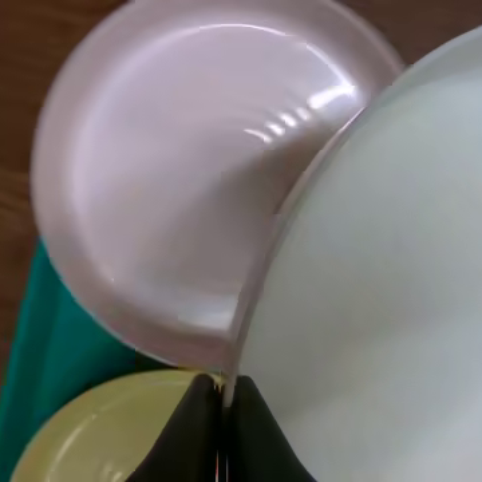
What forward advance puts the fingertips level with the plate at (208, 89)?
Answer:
0.155 m
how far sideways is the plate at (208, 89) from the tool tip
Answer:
left 0.007 m
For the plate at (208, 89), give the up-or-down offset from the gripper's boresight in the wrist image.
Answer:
up 0.046 m
